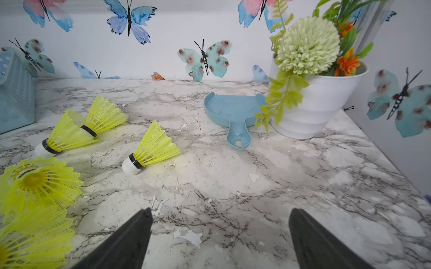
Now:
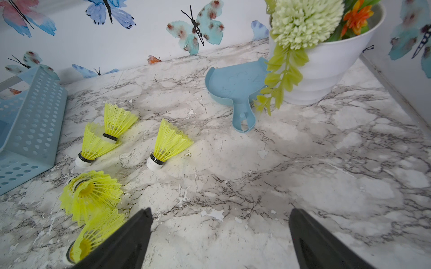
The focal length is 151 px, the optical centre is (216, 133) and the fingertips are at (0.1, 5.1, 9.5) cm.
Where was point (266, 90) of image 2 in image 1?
[267, 106]
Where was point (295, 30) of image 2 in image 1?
[299, 55]
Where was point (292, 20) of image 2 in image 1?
[298, 47]
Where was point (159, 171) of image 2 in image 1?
[134, 177]
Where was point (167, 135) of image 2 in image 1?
[155, 135]
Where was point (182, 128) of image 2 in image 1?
[171, 138]
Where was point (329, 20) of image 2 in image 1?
[328, 54]
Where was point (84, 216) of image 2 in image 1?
[17, 213]
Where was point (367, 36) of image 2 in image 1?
[357, 79]
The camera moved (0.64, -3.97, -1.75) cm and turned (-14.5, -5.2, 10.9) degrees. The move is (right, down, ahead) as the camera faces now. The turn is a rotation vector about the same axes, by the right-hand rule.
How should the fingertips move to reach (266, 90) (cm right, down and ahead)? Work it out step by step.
Same point in image 1: (267, 106)
Lens distortion: small
With the camera's turn undone = (267, 106) rotated by (14.5, 5.2, -10.9) degrees = (278, 50)
Disparity in y = 50 - 90 = -40 px
Pixels from centre = 50 - 133 = -83 px
Depth = (focal length × move down - pixels from centre × move ahead) / disparity = (151 × (-3.97) - (-83) × (-1.75)) / (-40) = (-599.47 - 145.25) / (-40) = -744.72 / (-40) = 18.6 cm
Right of the camera ≈ 6.2 cm
Down from the camera ≈ -4.9 cm
From the fingertips = (right, down, depth) - fingertips = (6.2, -4.9, 18.6) - (0.1, 5.1, 9.5) = (6.1, -10.0, 9.1) cm
Between the fingers? no
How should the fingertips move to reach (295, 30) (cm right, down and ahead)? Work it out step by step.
Same point in image 1: (299, 55)
Lens distortion: small
With the camera's turn undone = (299, 55) rotated by (14.5, 5.2, -10.9) degrees = (313, -31)
Disparity in y = -31 - 30 = -61 px
Pixels from centre = -31 - 133 = -164 px
Depth = (focal length × move down - pixels from centre × move ahead) / disparity = (151 × (-3.97) - (-164) × (-1.75)) / (-61) = (-599.47 - 287) / (-61) = -886.47 / (-61) = 14.5 cm
Right of the camera ≈ 7.6 cm
Down from the camera ≈ -9.3 cm
From the fingertips = (right, down, depth) - fingertips = (7.6, -9.3, 14.5) - (0.1, 5.1, 9.5) = (7.5, -14.4, 5.0) cm
Between the fingers? no
